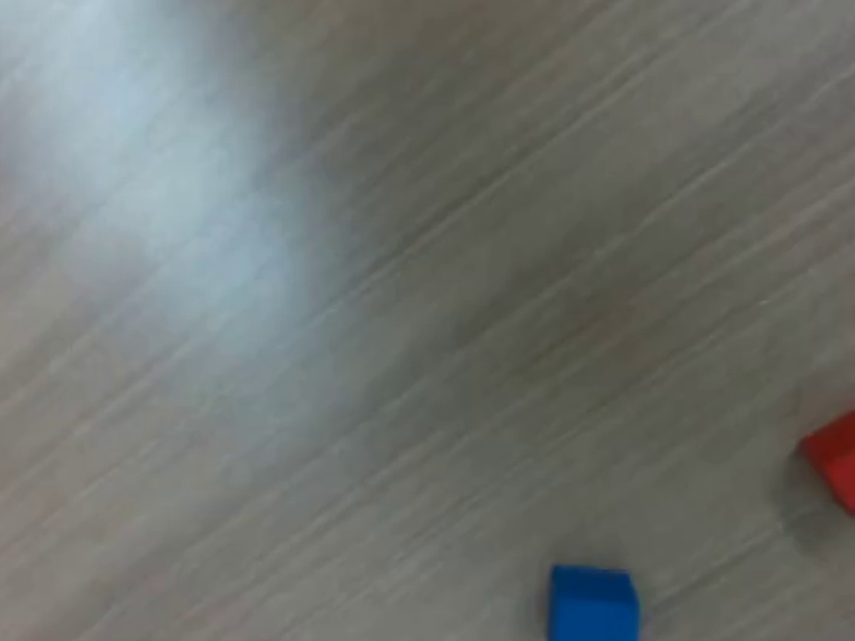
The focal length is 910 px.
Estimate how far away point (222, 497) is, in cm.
31.6
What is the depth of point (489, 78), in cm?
28.2
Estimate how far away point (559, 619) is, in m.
0.278
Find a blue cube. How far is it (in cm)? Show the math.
Pixel: (595, 609)
Opposite edges: (550, 620), (638, 627)
Apparent span = √((638 − 550)² + (627 − 620)²) = 88 px
Real span ≈ 2.6 cm
Depth = focal length × real span / apparent span = 910 × 2.6 / 88 = 26.9 cm
